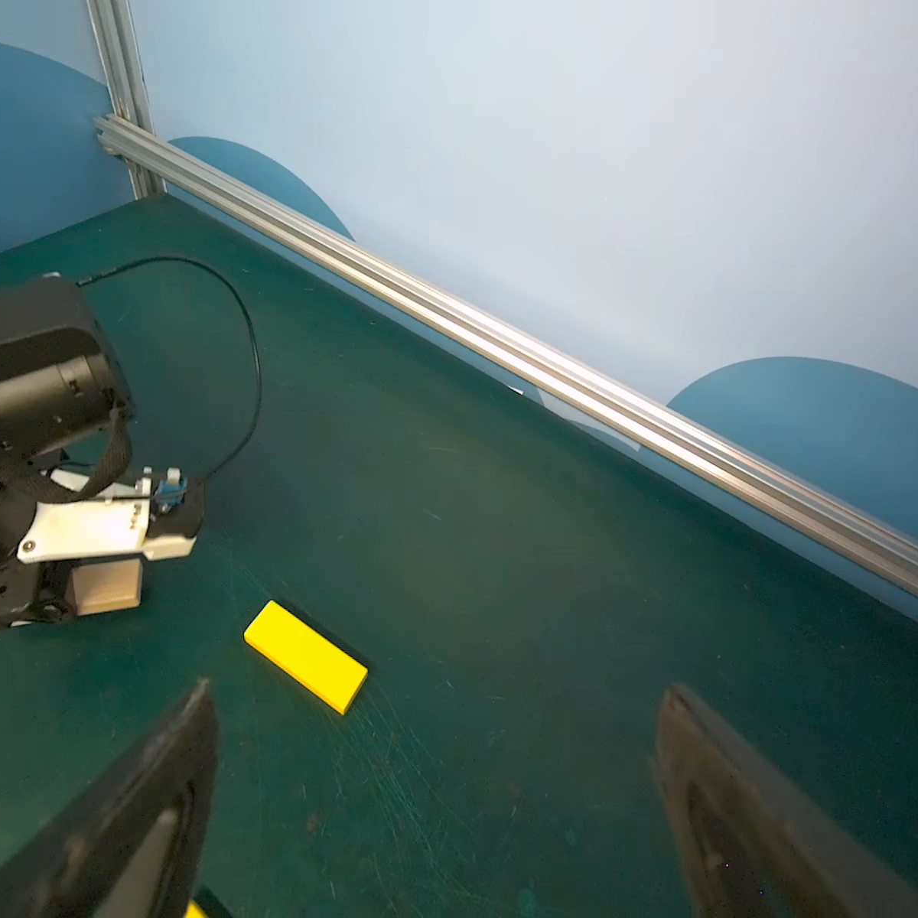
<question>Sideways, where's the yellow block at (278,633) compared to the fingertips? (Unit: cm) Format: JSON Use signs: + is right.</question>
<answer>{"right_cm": -11.6}</answer>
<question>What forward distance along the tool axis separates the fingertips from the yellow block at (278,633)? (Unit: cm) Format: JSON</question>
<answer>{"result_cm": 22.8}</answer>
